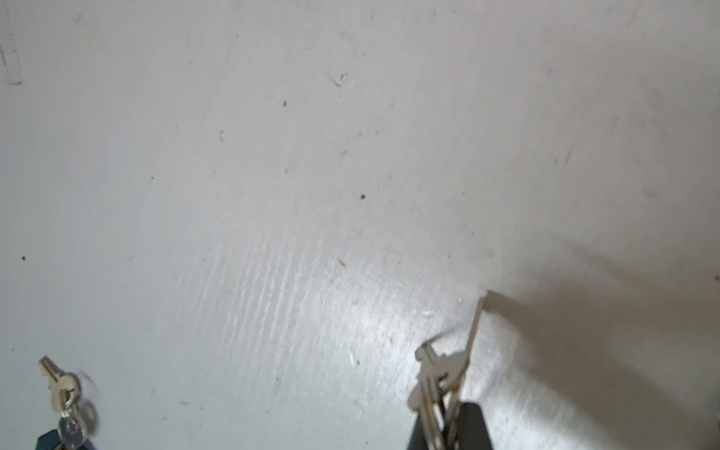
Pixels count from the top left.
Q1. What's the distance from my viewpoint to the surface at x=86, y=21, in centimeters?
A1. The surface at x=86, y=21 is at a depth of 20.8 cm.

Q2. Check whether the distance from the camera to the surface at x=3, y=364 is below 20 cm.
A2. no

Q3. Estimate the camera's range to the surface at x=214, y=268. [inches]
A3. Seen from the camera, the surface at x=214, y=268 lies at a depth of 7.0 in.

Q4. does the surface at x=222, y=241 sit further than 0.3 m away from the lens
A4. no

